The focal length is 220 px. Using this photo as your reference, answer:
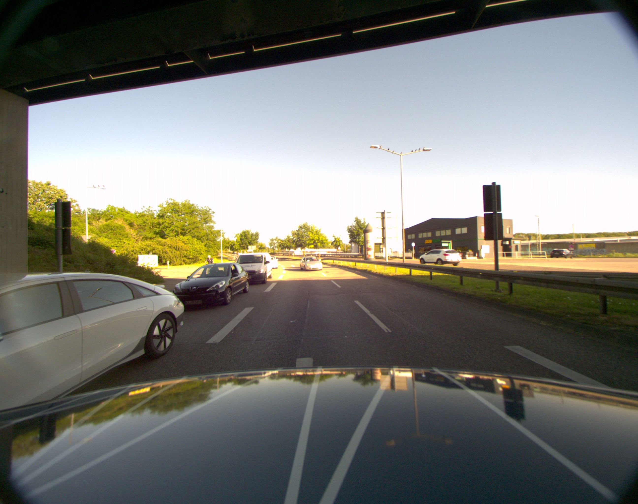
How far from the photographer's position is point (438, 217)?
150 feet

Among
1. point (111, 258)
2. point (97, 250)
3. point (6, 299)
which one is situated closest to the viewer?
point (6, 299)

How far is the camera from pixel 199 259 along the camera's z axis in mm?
43693

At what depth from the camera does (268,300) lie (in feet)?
27.9

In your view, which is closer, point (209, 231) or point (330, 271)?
point (330, 271)

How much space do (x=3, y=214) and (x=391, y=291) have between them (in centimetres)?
1213

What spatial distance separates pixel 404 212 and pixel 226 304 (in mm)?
15696

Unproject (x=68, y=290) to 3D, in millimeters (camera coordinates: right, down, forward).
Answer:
(-2973, 424, 2647)

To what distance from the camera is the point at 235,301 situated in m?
8.79

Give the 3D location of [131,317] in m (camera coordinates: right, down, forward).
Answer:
(-2.70, 0.90, 3.20)

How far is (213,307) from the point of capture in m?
6.82

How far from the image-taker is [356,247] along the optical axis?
79.6 metres

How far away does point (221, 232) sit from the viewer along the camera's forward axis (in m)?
57.7

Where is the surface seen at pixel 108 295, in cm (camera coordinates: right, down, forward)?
(-296, 57, 312)

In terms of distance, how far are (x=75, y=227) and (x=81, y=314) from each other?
176 feet

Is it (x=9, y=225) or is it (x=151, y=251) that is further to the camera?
(x=151, y=251)

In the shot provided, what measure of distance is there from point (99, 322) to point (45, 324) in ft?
1.53

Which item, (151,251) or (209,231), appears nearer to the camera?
(151,251)

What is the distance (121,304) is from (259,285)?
9792mm

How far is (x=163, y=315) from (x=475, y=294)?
27.3 ft

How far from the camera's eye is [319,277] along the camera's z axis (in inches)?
645

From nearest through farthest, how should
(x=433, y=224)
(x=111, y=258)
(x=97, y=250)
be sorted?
1. (x=111, y=258)
2. (x=97, y=250)
3. (x=433, y=224)

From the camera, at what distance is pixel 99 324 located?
2.74 meters
